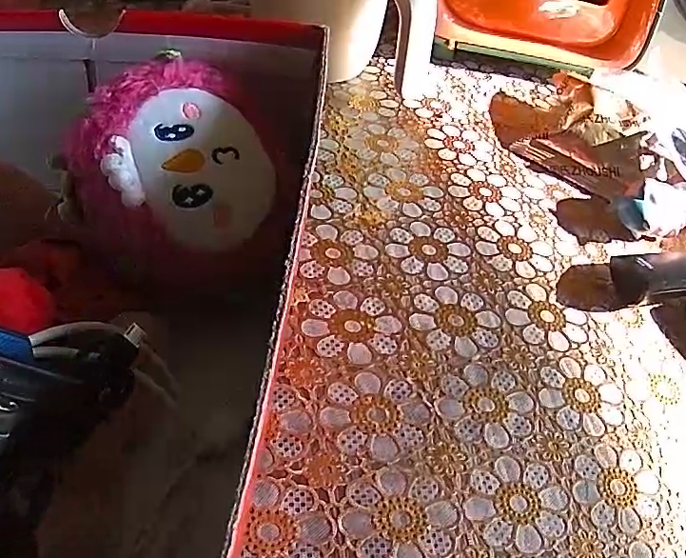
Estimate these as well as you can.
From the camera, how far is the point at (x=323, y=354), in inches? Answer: ~11.9 in
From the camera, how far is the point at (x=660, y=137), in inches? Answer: ~15.9 in
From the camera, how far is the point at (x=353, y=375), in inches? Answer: ~11.7 in
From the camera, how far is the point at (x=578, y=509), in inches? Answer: ~10.5 in
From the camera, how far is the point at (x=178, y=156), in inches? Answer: ~9.8 in
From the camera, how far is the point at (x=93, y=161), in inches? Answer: ~9.5 in
